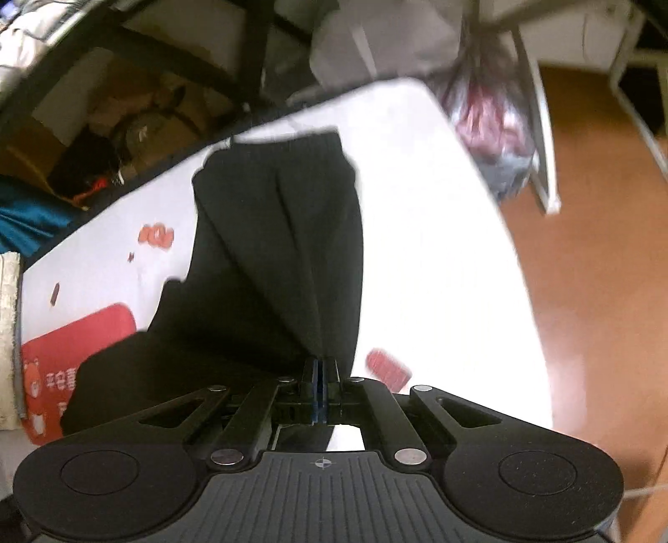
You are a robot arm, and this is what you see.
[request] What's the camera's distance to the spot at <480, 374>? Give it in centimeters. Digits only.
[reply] 16.7
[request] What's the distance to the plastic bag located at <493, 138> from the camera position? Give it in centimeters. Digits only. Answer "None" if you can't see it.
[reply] 52.9
